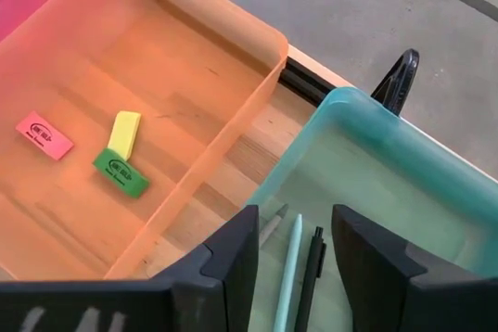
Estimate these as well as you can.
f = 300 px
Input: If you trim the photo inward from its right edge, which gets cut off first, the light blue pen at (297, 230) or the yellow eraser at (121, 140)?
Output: the light blue pen
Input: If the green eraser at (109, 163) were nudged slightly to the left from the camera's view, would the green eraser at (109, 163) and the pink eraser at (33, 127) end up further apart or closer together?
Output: closer together
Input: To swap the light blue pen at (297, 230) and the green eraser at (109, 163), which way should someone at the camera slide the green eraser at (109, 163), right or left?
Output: right
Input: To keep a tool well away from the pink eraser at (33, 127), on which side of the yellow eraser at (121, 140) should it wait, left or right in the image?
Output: right
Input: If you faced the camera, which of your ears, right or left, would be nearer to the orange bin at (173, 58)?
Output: right
